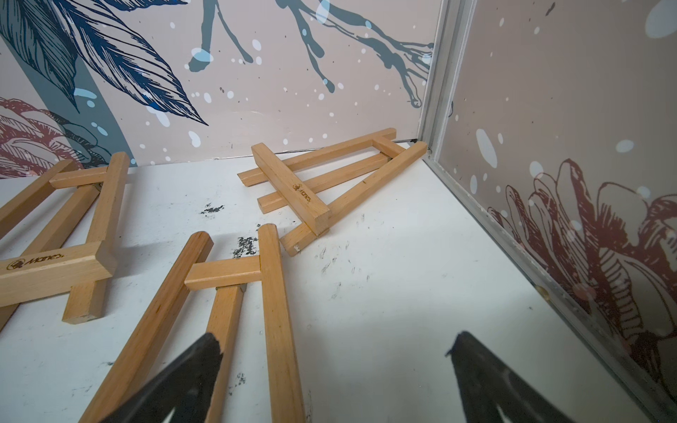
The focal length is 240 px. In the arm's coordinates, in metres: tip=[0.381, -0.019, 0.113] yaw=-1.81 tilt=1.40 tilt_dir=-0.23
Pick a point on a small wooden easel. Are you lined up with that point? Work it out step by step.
Small wooden easel: pixel (294, 192)
Spot straight below the gripper: below the image
Error right in the image ≈ -0.049 m
Error up in the image ≈ 0.173 m
Image right, in the arm's axes = (cos(yaw), sin(yaw)) = (cos(-1.81), sin(-1.81)) = (-0.237, -0.972)
Image up, in the arm's axes = (-sin(yaw), cos(yaw)) = (0.972, -0.237)
Move = error right · image right + error up · image up = -0.049 · (-0.237, -0.972) + 0.173 · (0.972, -0.237) = (0.180, 0.007) m
Goal = tip + move = (0.381, -0.019) + (0.180, 0.007) = (0.561, -0.012) m
Distance to move = √(0.180² + 0.007²) = 0.180 m
Lined up (within 0.02 m)? 0.180 ≥ 0.02, so no
